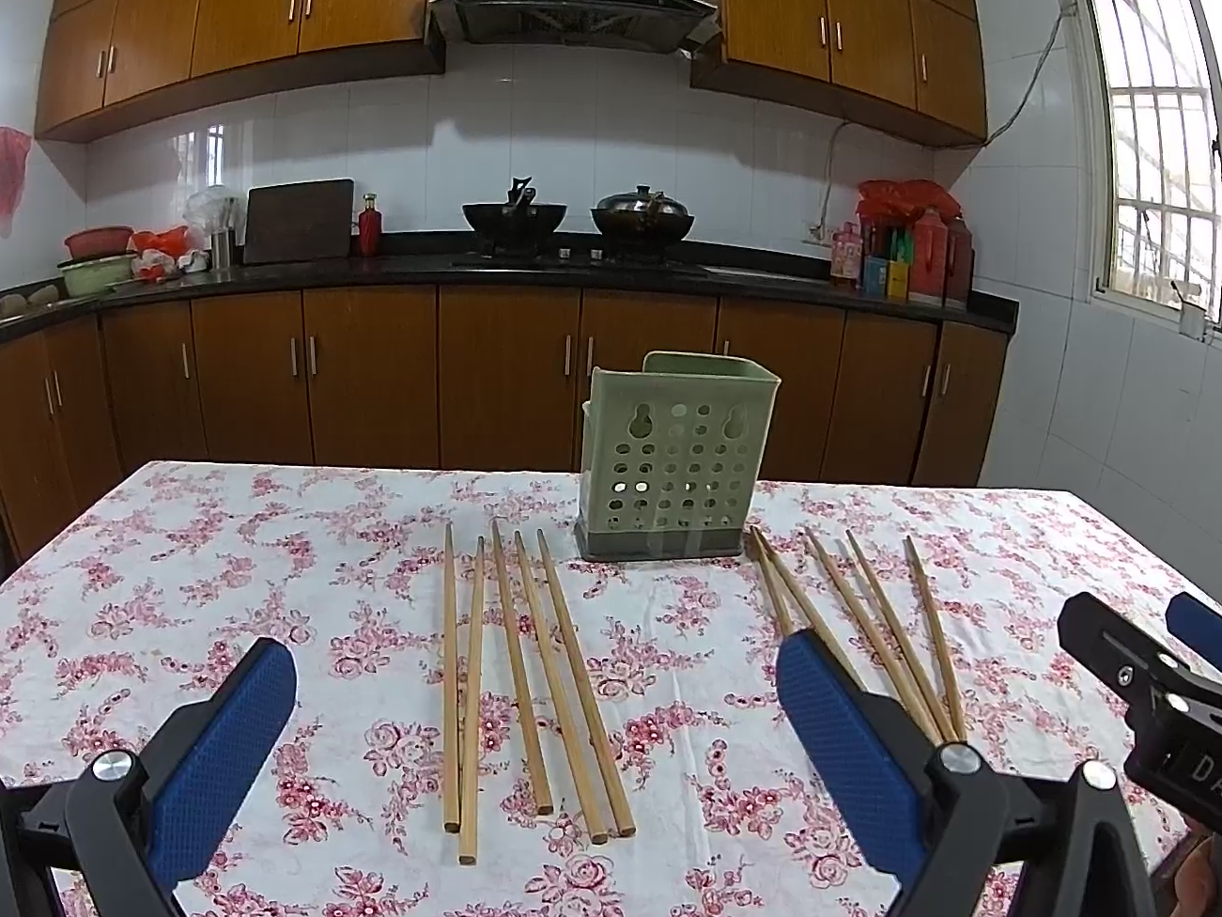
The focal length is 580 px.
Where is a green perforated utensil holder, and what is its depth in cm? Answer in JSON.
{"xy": [675, 460], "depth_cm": 38.6}
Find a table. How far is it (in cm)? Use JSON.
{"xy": [257, 578], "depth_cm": 36.5}
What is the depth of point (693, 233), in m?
1.879
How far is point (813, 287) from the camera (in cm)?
159.1
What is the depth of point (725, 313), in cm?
145.5
